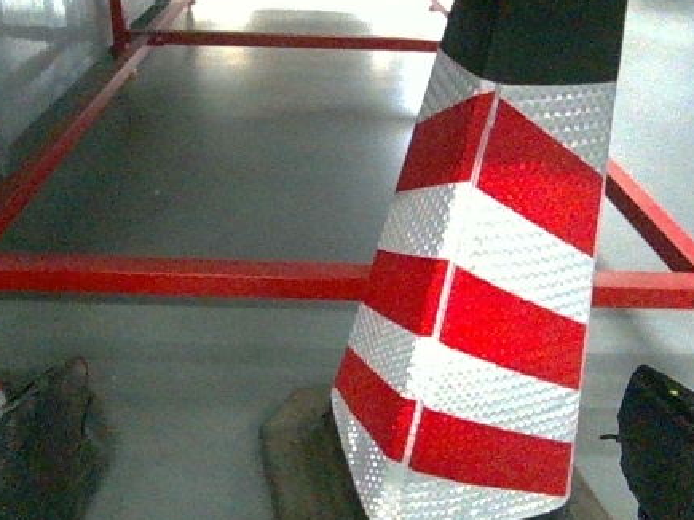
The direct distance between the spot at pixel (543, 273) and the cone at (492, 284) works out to 43 mm.
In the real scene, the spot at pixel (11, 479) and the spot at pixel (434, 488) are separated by 552 mm, point to point.
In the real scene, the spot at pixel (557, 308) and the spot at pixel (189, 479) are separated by 466 mm, point to point.
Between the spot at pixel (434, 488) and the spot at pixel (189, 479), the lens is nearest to the spot at pixel (434, 488).
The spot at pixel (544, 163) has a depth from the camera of 470 mm.
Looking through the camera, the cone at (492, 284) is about 505 mm away.
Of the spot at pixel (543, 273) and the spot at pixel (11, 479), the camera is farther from the spot at pixel (543, 273).
